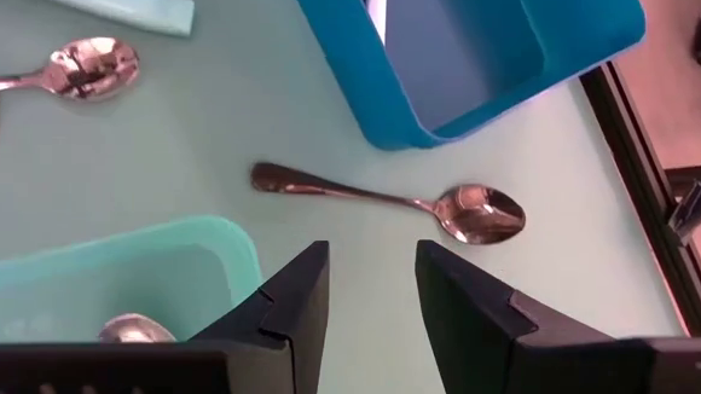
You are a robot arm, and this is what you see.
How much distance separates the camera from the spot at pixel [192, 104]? Around 20.8cm
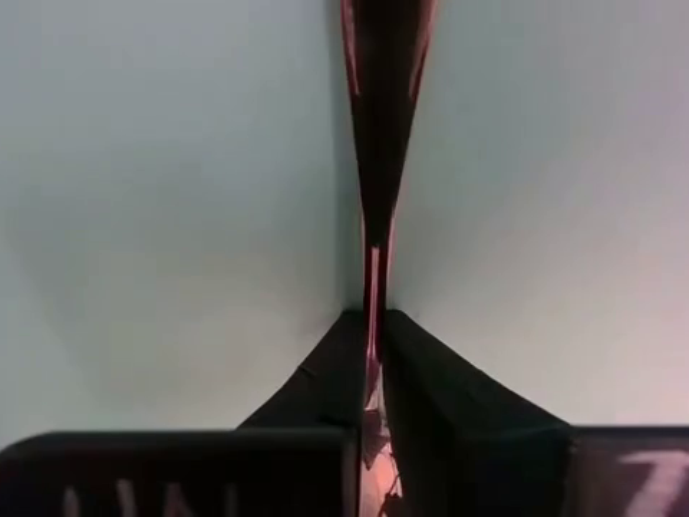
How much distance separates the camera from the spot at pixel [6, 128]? Around 7.9cm
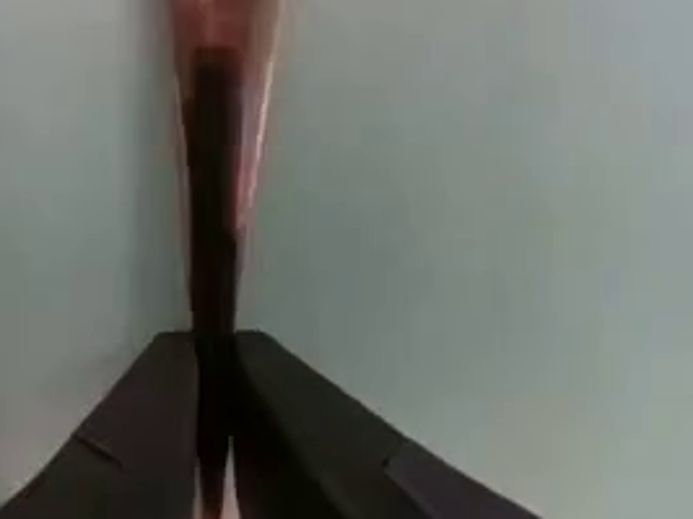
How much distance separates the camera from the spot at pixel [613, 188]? Around 9.2cm
